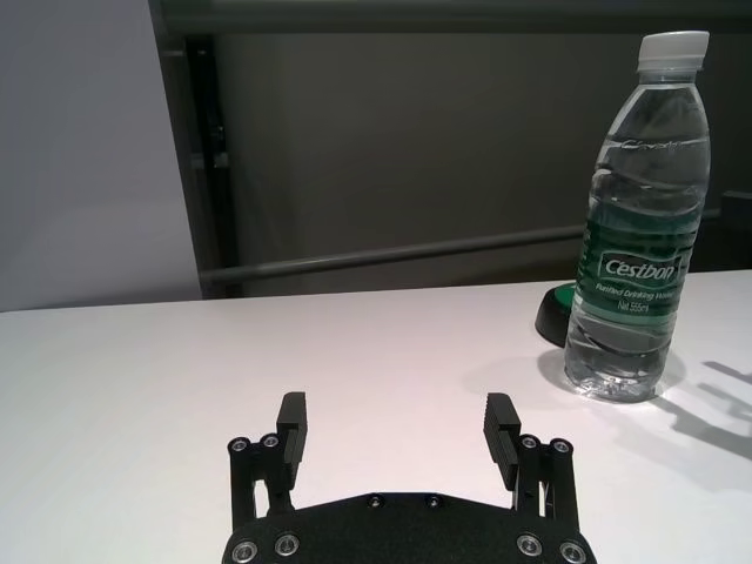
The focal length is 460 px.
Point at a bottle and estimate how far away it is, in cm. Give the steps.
Pixel: (649, 188)
Edge pixels: (604, 399), (681, 32)
Size in the image = sqrt((681 - 604)^2 + (399 - 32)^2) = 375 px
Real size ≈ 22.4 cm
Depth = focal length * real size / size in the image = 460 * 22.4 / 375 = 27.5 cm
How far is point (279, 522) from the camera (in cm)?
9.9
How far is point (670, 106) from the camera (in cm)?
25.1
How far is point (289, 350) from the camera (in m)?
0.387
